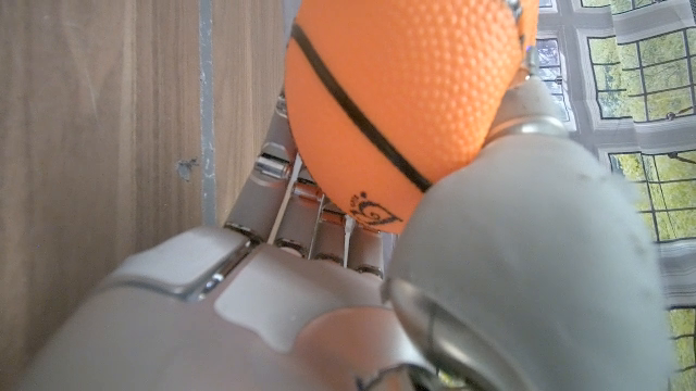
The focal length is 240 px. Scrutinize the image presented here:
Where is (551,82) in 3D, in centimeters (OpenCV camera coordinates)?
(40.2, -22.7, 48.6)

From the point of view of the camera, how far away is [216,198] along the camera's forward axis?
23.8cm

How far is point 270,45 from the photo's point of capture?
43.8 centimetres

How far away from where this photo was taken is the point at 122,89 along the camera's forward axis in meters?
0.150

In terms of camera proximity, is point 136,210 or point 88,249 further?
point 136,210

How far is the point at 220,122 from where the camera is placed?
0.836ft

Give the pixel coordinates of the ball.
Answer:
(408, 91)

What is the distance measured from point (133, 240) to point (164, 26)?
0.155 meters

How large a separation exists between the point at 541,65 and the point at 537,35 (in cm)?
6.1

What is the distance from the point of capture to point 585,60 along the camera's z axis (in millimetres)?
495

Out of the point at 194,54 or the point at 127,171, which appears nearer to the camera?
the point at 127,171

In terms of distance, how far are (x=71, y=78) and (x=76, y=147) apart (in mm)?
32

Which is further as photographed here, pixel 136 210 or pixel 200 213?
pixel 200 213

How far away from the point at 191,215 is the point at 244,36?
256 millimetres

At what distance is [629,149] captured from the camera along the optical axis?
0.479m

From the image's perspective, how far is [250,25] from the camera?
0.358 metres

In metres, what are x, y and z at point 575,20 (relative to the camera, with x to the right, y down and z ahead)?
(0.465, -0.355, 0.503)

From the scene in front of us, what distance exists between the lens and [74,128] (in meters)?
0.122
